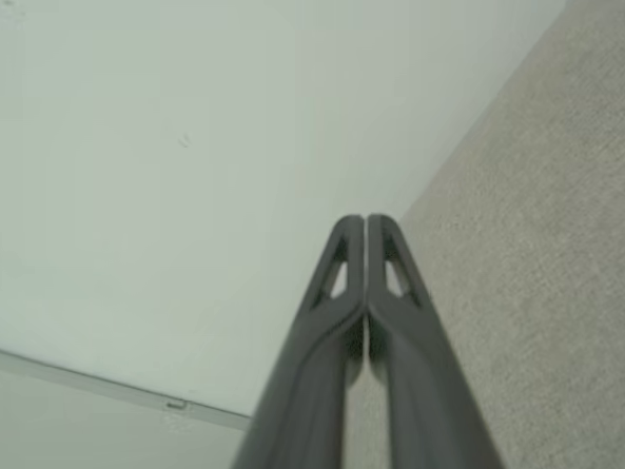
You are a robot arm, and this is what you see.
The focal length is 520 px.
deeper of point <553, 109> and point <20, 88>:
point <20, 88>
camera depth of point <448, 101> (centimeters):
62
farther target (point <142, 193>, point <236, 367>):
point <236, 367>
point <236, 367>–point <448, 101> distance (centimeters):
67
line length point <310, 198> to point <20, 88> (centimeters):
40
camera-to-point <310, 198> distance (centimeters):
74
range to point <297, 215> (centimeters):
76
